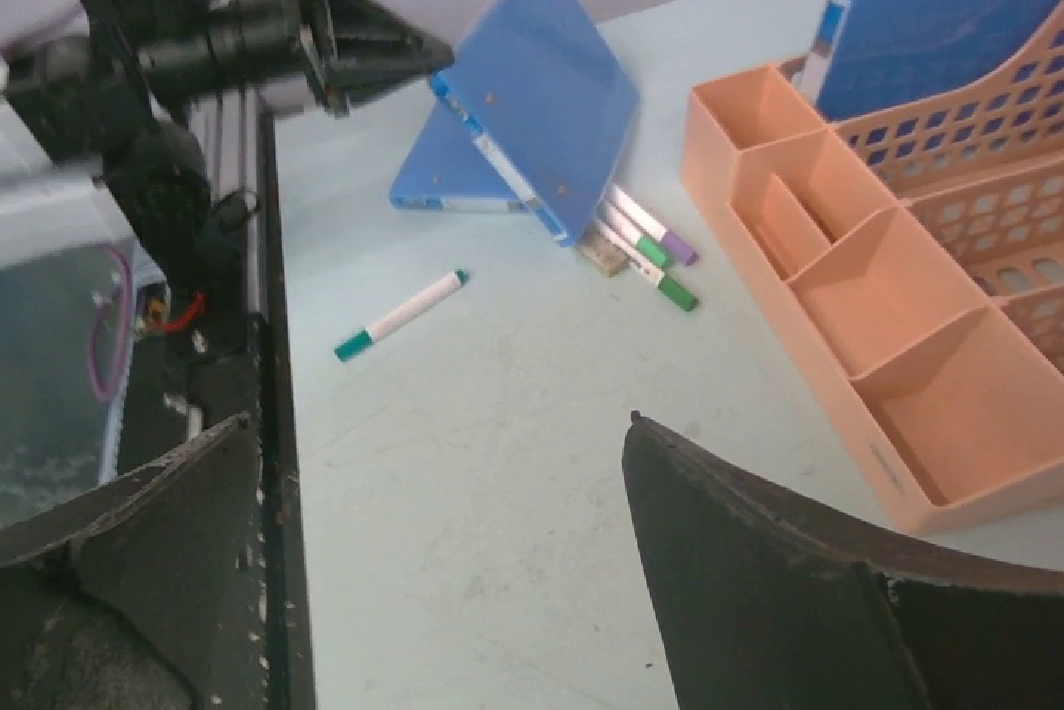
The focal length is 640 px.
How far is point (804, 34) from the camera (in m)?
0.624
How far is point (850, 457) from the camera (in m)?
0.386
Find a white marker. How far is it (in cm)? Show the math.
Location: (411, 309)
Opposite edges: (337, 356), (466, 273)
Size in pixels = sqrt((466 - 337)^2 + (356 - 273)^2) = 153 px
True size: about 12.5 cm
Depth = focal length * true size / size in pixels = 640 * 12.5 / 153 = 52.3 cm
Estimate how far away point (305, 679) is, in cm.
37.8
